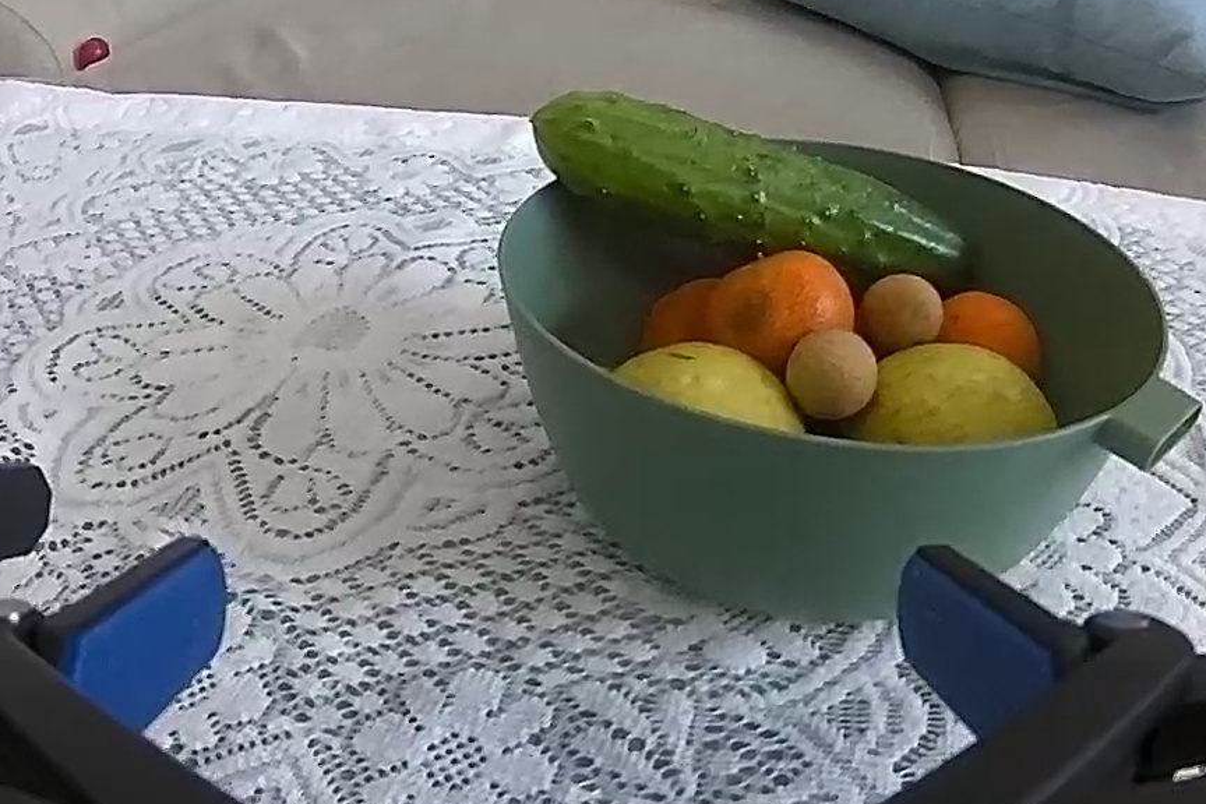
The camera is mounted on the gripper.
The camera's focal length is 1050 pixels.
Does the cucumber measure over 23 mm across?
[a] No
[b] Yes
[b]
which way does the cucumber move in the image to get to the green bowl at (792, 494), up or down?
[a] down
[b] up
[a]
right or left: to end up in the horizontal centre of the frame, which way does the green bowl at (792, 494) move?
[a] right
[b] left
[b]
